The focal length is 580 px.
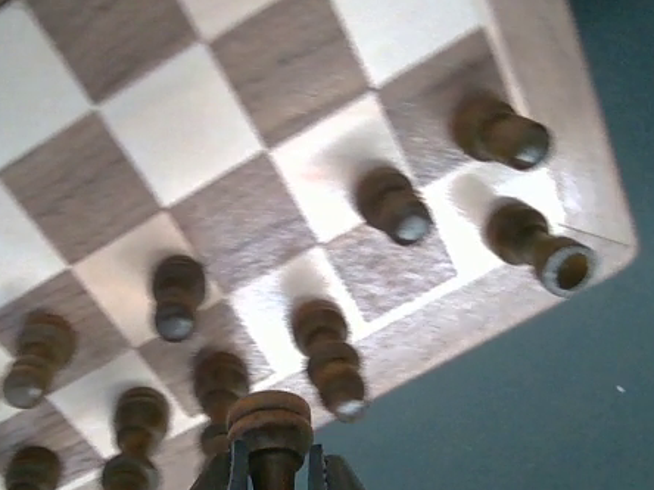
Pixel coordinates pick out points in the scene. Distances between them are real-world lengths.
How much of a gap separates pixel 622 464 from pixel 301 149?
19.8 centimetres

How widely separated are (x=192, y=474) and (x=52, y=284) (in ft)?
0.253

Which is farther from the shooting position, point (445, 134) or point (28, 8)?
point (445, 134)

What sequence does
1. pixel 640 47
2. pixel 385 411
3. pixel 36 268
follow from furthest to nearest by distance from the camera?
1. pixel 385 411
2. pixel 640 47
3. pixel 36 268

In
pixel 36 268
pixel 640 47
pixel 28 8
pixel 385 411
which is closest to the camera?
pixel 28 8

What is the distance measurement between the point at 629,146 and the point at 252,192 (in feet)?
0.409

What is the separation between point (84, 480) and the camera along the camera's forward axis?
173 mm

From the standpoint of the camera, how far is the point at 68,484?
0.566 feet

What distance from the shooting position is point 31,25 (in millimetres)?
128

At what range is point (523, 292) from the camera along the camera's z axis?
177 millimetres

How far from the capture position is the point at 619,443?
0.240 m

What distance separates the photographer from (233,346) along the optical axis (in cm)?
16.6

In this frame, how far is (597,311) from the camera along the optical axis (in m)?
0.215

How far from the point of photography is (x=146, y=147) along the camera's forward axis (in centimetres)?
14.2

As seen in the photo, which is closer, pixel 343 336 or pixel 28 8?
pixel 28 8

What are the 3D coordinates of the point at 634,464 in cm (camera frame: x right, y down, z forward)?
(12.8, 9.2, 24.6)

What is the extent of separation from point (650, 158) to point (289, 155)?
12.3 centimetres

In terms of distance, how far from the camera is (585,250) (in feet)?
0.460

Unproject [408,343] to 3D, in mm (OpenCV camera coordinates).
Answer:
(24, 30, 177)

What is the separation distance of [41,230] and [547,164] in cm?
13.6

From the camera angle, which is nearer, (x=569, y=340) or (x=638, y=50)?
(x=638, y=50)

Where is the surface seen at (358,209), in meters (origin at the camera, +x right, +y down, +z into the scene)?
(0.008, -0.009, 0.158)

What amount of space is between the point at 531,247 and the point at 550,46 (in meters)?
0.051
